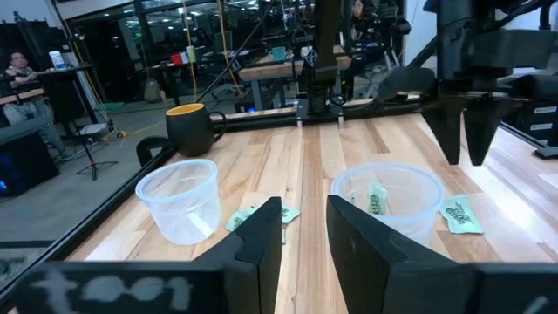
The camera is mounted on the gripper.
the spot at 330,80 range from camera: 690 millimetres
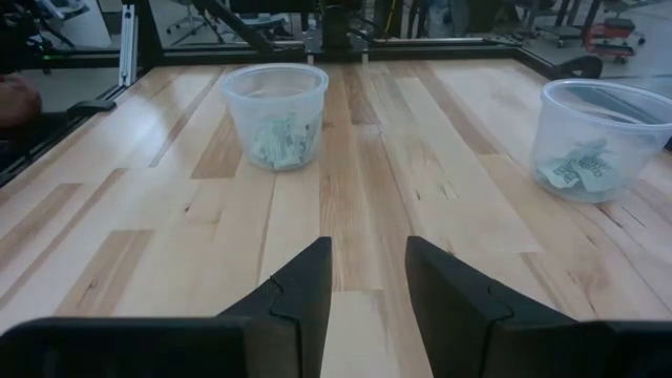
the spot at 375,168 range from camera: 365 millimetres
